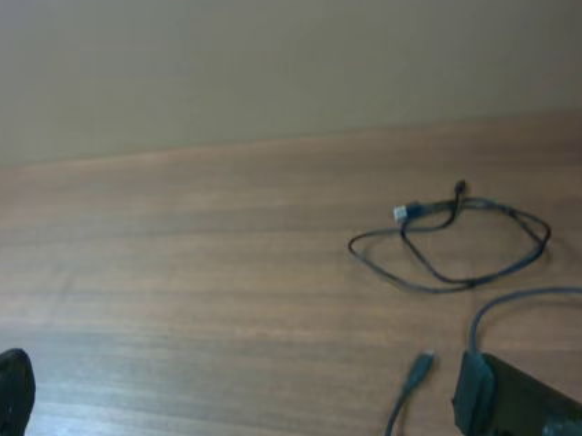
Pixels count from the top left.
Query: Camera-to-point at <350, 422> range (metres)?
Result: 0.34 metres
Query: Please report the distance between the lens and the point at <352, 260>. In metres, please.
Result: 0.47 metres
Query: depth from camera for the point at <52, 253>
In metres, please.
Result: 0.57 metres
Query: If I'm looking through this camera, how far away is the point at <200, 112> (metres)?
Result: 0.71 metres
Query: Guess how far the point at <212, 367> is from the lens. In metres, please.
Result: 0.39 metres
Query: Camera distance of the point at <449, 175> (metres)?
Result: 0.56 metres
